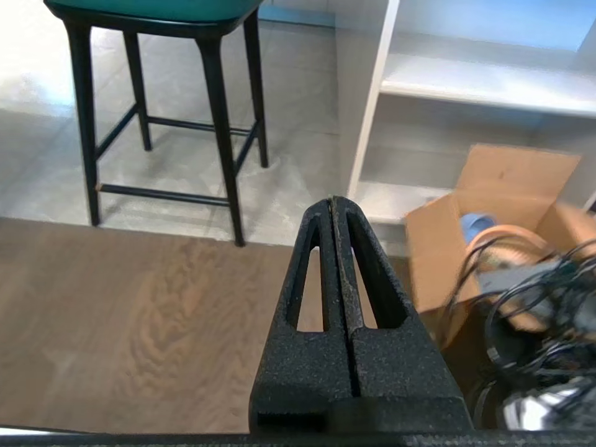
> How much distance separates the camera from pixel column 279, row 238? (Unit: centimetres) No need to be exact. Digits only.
111
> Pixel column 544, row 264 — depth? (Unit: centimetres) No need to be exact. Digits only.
78
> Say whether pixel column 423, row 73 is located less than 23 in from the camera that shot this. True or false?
false
